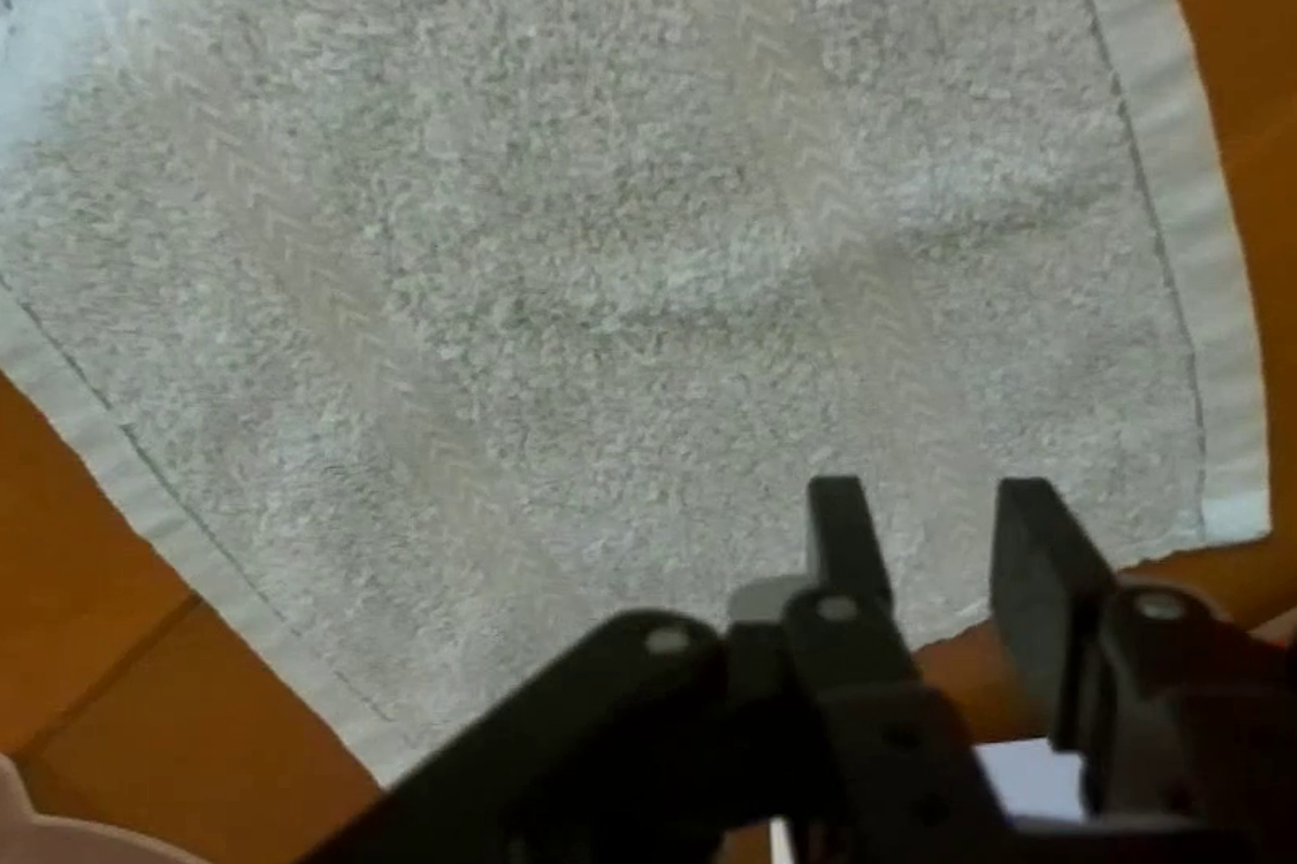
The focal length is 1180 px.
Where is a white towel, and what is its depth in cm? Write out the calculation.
Position in the image: (651, 257)
Opposite edges: (2, 371), (1197, 74)
Apparent size = sqrt((1197 - 2)^2 + (371 - 74)^2) = 1231 px
True size ≈ 24.1 cm
Distance from the camera = focal length * true size / apparent size = 1180 * 24.1 / 1231 = 23.1 cm
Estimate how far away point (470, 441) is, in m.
0.254
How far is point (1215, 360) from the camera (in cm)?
25.2
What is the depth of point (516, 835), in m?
0.093
